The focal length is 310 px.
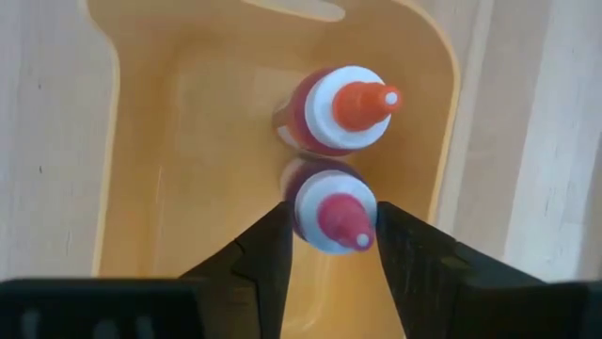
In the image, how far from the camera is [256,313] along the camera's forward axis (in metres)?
0.067

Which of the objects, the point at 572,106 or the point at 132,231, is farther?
the point at 572,106

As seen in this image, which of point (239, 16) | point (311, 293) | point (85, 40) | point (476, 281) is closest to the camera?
point (476, 281)

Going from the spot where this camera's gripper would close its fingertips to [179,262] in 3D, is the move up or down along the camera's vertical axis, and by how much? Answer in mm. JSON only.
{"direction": "down", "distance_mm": 37}

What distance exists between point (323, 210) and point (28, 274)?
18.1 cm

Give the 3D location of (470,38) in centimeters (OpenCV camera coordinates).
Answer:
(11.5, -8.9, 20.2)

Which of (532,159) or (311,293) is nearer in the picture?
(311,293)

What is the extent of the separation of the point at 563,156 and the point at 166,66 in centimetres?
28.2

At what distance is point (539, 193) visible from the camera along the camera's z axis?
8.89 inches

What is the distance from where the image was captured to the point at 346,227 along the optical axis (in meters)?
0.086

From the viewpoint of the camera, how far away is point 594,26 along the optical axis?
0.218 meters

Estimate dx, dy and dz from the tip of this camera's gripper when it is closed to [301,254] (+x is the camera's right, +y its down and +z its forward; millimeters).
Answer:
(-10, 36, 86)

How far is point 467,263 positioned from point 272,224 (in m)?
0.049

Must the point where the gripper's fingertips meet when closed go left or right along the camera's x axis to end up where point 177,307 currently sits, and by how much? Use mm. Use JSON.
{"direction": "left", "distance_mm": 25}

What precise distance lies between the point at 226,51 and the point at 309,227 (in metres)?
0.120

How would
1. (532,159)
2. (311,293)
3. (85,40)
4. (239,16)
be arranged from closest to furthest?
(239,16)
(85,40)
(311,293)
(532,159)

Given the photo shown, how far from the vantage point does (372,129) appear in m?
0.097

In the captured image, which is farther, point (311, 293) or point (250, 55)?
point (311, 293)

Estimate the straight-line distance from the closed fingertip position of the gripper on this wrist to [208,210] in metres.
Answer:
0.098

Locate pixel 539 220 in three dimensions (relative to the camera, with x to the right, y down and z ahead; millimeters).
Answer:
(183, 39, 229)

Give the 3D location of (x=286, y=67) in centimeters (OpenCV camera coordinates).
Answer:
(-0.8, -6.0, 17.8)

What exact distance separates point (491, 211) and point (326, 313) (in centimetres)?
14.0

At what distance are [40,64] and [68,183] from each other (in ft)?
0.210

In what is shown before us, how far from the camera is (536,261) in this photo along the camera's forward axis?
0.232 metres

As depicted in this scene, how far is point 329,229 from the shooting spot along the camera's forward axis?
90 millimetres

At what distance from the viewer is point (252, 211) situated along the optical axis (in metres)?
0.187

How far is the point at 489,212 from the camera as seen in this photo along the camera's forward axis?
21.9cm
